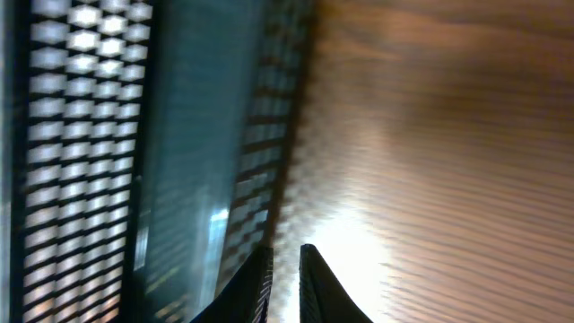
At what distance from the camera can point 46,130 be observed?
14.3cm

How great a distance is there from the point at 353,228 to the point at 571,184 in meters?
0.10

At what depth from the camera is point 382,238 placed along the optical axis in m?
0.16

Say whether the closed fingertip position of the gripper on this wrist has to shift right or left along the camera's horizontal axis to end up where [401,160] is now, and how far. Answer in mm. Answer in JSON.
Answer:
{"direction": "right", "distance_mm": 62}

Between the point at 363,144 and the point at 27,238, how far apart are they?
0.18 meters

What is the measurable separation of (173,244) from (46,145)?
0.335 feet

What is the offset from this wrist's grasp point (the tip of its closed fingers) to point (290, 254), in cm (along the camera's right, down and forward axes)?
(0.4, 2.5, 8.9)

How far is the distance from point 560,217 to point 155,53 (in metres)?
0.23

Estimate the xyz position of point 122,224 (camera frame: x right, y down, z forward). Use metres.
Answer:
(-0.113, 0.045, 0.201)

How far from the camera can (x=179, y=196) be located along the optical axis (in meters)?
0.20

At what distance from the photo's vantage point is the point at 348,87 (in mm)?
159

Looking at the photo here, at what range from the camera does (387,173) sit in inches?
6.18

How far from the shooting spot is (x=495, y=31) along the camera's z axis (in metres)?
0.13

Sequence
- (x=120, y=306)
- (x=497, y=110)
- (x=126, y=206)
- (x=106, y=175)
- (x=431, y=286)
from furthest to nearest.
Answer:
1. (x=120, y=306)
2. (x=126, y=206)
3. (x=106, y=175)
4. (x=431, y=286)
5. (x=497, y=110)

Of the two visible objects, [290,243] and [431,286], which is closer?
[431,286]

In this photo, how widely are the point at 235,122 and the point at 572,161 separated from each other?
167 millimetres

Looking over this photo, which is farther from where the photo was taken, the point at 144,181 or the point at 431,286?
the point at 144,181

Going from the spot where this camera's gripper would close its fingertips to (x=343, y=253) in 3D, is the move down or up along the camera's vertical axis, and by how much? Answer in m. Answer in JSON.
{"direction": "down", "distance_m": 0.020}

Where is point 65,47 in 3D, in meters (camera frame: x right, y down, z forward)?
(-0.107, -0.055, 0.141)

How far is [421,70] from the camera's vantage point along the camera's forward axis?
5.71 inches

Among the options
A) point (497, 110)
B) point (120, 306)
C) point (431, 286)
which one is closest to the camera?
point (497, 110)

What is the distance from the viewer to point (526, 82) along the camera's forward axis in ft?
0.43

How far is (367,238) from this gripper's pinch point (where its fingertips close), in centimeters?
8.5

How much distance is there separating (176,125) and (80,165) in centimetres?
6.0

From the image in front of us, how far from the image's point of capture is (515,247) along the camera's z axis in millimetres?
139

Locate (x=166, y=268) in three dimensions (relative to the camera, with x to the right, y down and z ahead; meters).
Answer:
(-0.088, 0.081, 0.215)
